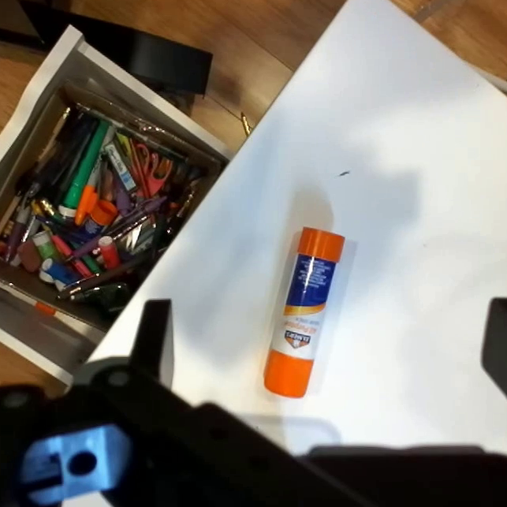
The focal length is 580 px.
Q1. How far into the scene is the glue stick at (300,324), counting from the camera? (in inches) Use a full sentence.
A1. Seen from the camera, the glue stick at (300,324) lies at a depth of 14.0 in.

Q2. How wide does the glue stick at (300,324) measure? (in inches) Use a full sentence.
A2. A grasp on the glue stick at (300,324) requires a jaw opening of about 1.0 in.

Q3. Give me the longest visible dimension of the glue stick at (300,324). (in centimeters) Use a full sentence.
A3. A ruler laid along the glue stick at (300,324) would read about 10.4 cm.

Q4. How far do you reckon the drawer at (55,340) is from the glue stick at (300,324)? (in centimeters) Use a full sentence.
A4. Measured point to point, the drawer at (55,340) and the glue stick at (300,324) are 46.3 cm apart.

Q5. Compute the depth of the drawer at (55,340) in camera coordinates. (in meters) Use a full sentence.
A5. In this image, the depth of the drawer at (55,340) is roughly 0.734 m.

